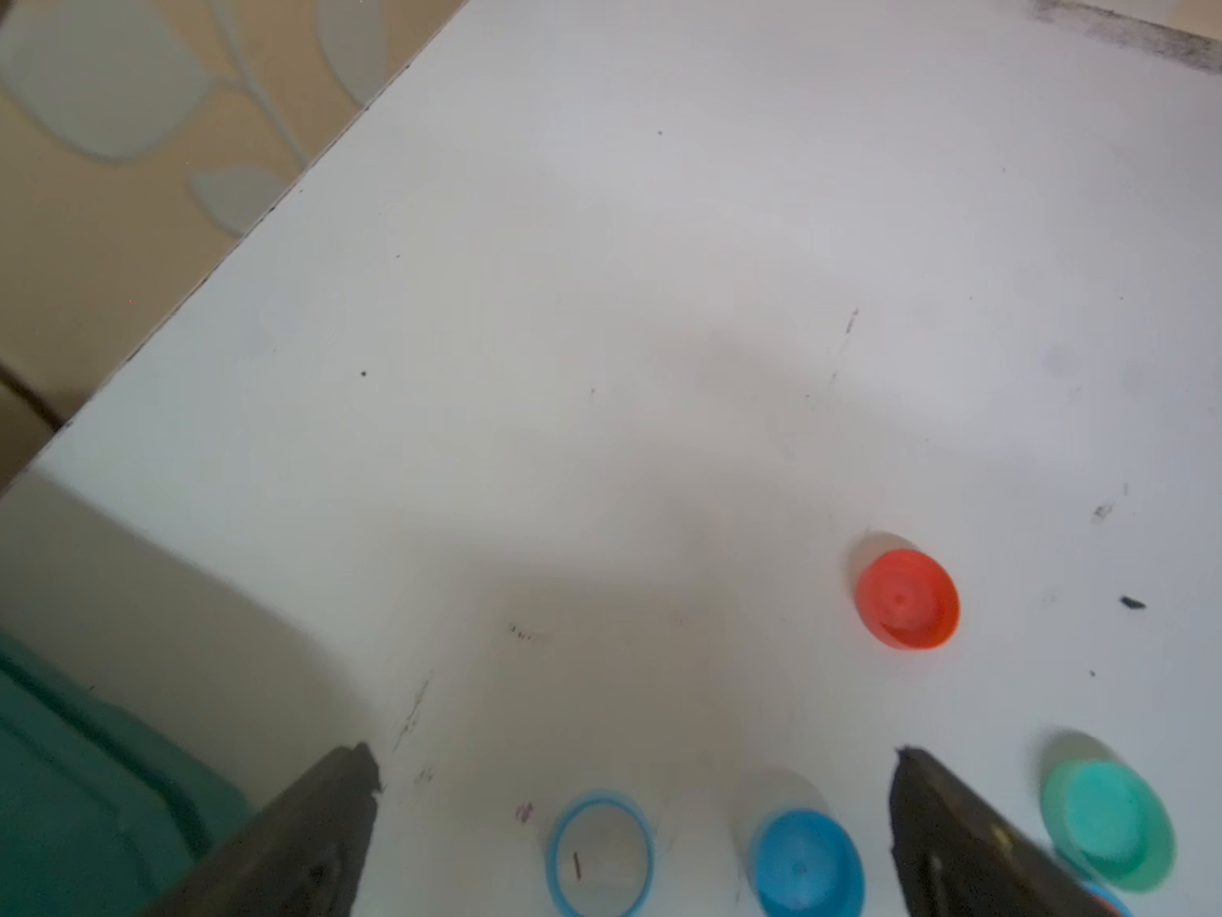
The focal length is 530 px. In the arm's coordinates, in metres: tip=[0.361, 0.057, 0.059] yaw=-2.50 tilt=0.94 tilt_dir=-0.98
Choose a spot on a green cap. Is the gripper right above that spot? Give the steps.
Green cap: pixel (1108, 826)
Going straight down, the gripper lands at: (618, 767)
Offset right in the image ≈ 0.125 m
Offset up in the image ≈ -0.013 m
Image right, in the arm's axes = (cos(yaw), sin(yaw)) = (cos(-2.50), sin(-2.50)) = (-0.801, -0.598)
Image up, in the arm's axes = (-sin(yaw), cos(yaw)) = (0.598, -0.801)
Move = offset right × image right + offset up × image up = 0.125 × (-0.801, -0.598) + (-0.013) × (0.598, -0.801) = (-0.108, -0.064) m
Target = tip + move = (0.361, 0.057) + (-0.108, -0.064) = (0.253, -0.007) m
Length of the move = √((-0.108)² + (-0.064)²) = 0.126 m
Lined up (within 0.02 m)? 0.126 ≥ 0.02, so no
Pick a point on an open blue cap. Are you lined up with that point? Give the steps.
Open blue cap: pixel (598, 863)
Going straight down, the gripper lands at: (618, 767)
Offset right in the image ≈ -0.005 m
Offset up in the image ≈ -0.019 m
Image right, in the arm's axes = (cos(yaw), sin(yaw)) = (cos(-2.50), sin(-2.50)) = (-0.801, -0.598)
Image up, in the arm's axes = (-sin(yaw), cos(yaw)) = (0.598, -0.801)
Move = offset right × image right + offset up × image up = -0.005 × (-0.801, -0.598) + (-0.019) × (0.598, -0.801) = (-0.007, 0.018) m
Target = tip + move = (0.361, 0.057) + (-0.007, 0.018) = (0.354, 0.075) m
Length of the move = √((-0.007)² + 0.018²) = 0.019 m
Lined up (within 0.02 m)? 0.019 < 0.02, so yes
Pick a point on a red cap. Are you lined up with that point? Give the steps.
Red cap: pixel (908, 601)
Going straight down, the gripper lands at: (618, 767)
Offset right in the image ≈ 0.085 m
Offset up in the image ≈ 0.040 m
Image right, in the arm's axes = (cos(yaw), sin(yaw)) = (cos(-2.50), sin(-2.50)) = (-0.801, -0.598)
Image up, in the arm's axes = (-sin(yaw), cos(yaw)) = (0.598, -0.801)
Move = offset right × image right + offset up × image up = 0.085 × (-0.801, -0.598) + 0.040 × (0.598, -0.801) = (-0.044, -0.083) m
Target = tip + move = (0.361, 0.057) + (-0.044, -0.083) = (0.317, -0.026) m
Length of the move = √((-0.044)² + (-0.083)²) = 0.094 m
Lined up (within 0.02 m)? 0.094 ≥ 0.02, so no
